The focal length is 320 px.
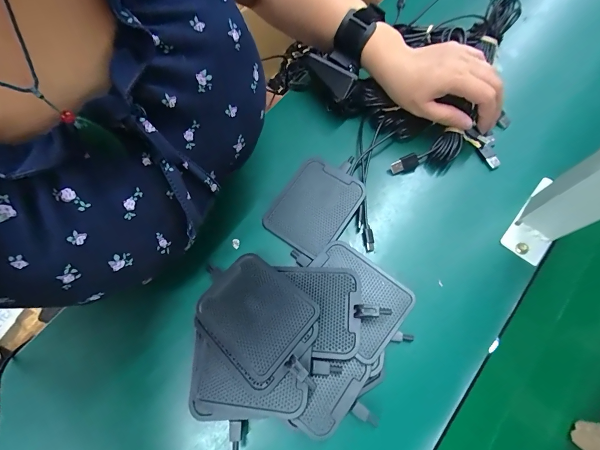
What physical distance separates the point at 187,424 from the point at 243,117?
309mm

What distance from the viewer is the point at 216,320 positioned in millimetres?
291

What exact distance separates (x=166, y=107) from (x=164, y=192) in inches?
2.20

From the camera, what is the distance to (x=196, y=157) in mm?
232

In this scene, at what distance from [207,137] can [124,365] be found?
25.6 cm

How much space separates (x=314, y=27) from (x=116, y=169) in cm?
28.5

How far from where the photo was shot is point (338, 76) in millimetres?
358

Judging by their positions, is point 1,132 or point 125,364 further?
point 125,364

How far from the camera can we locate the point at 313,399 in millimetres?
267

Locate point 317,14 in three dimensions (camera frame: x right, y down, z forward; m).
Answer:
(0.020, -0.234, 0.351)

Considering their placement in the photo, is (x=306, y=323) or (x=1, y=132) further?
(x=306, y=323)

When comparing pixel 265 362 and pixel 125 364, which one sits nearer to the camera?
pixel 265 362

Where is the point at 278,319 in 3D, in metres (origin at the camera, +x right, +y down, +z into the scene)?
(-0.019, 0.084, 0.280)

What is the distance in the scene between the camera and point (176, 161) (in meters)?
0.21

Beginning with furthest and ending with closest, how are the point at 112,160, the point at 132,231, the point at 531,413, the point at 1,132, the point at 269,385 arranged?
1. the point at 531,413
2. the point at 269,385
3. the point at 132,231
4. the point at 112,160
5. the point at 1,132

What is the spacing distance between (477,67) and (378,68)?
0.317 ft

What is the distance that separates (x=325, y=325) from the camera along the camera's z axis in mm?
282

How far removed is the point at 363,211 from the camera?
0.34m

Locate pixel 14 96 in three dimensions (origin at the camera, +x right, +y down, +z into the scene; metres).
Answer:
(-0.133, -0.060, 0.147)

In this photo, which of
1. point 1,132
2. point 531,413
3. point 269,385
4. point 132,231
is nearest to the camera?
point 1,132

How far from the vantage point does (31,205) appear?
166mm

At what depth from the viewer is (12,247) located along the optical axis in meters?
0.17

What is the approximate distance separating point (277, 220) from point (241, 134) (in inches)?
4.71
